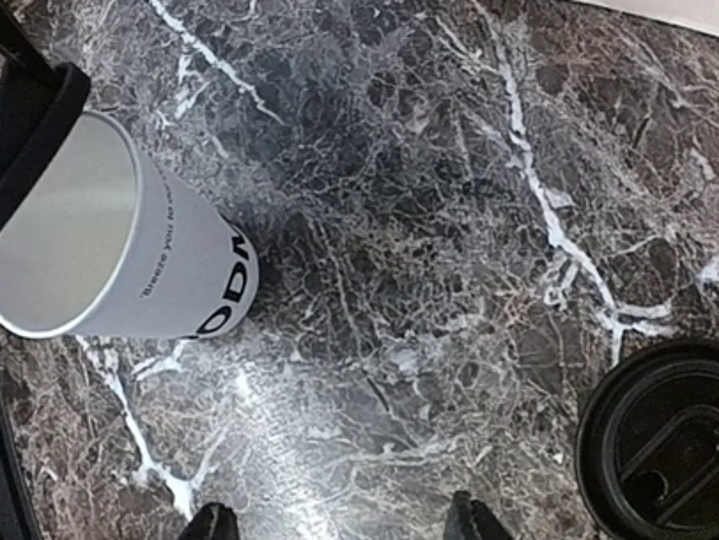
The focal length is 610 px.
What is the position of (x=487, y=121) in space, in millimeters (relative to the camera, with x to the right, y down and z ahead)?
(60, -68, 270)

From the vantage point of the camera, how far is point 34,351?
333 mm

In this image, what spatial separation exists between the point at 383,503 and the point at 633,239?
0.154 m

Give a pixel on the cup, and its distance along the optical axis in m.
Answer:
(119, 261), 0.186 m

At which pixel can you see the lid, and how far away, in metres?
(0, 172), 0.147 metres

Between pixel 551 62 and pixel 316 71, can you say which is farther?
pixel 316 71

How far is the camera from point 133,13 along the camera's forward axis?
36.8 centimetres

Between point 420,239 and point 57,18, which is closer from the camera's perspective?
point 420,239

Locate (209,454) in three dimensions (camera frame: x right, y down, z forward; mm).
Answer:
(-72, 91, 281)

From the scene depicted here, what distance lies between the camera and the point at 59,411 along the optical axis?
317 mm

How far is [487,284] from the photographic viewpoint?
255 mm

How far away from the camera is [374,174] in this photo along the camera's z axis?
28.3 centimetres

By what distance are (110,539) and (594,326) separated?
0.266 m

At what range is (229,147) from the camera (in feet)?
1.031

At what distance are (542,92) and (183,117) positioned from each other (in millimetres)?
198

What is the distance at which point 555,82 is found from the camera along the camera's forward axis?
10.34 inches

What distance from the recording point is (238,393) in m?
0.283

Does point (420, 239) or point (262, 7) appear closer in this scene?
point (420, 239)

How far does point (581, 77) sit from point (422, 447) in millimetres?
181
